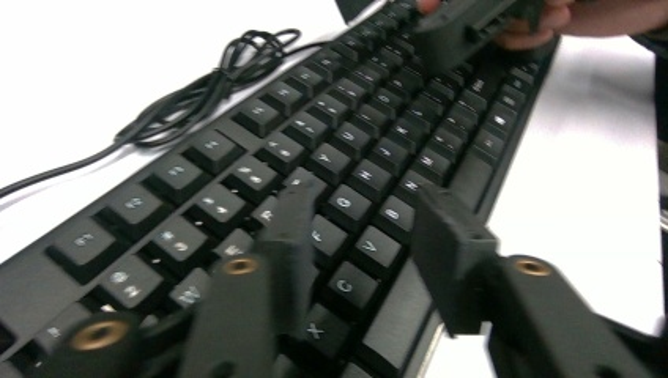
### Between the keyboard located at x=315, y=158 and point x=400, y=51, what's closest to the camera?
The keyboard located at x=315, y=158 is nearer.

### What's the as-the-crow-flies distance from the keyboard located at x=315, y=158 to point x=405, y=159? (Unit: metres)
About 0.044 m apart.

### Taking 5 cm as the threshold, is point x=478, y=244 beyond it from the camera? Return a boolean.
True

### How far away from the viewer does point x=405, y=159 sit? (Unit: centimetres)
Somewhere near 16.4 cm.

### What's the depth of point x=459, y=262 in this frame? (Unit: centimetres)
That's 7.4 cm.

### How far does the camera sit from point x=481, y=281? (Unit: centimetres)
The depth is 7.4 cm.

